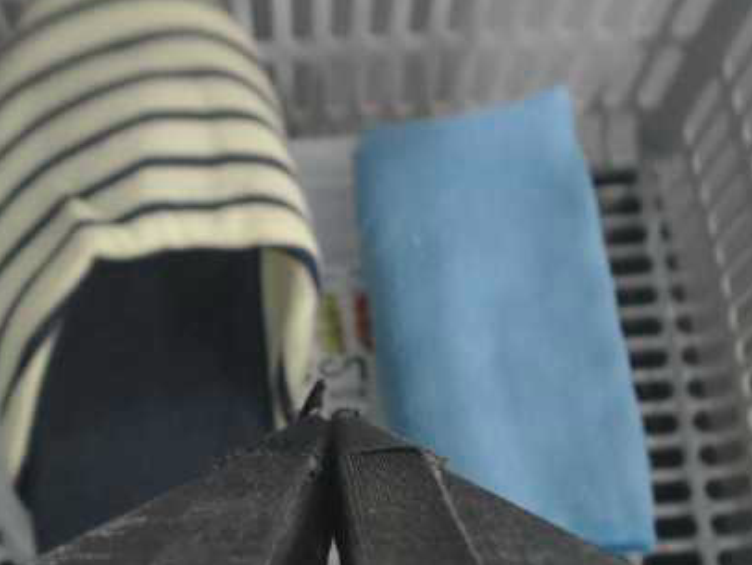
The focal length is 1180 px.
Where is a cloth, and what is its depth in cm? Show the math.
Pixel: (501, 354)
Opposite edges: (381, 365), (617, 316)
Size in the image = √((617 - 381)² + (365 - 316)²) = 241 px
Real size ≈ 8.1 cm
Depth = focal length × real size / size in the image = 1180 × 8.1 / 241 = 39.7 cm
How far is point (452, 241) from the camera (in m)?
0.405
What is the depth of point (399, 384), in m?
0.388
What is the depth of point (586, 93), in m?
0.534
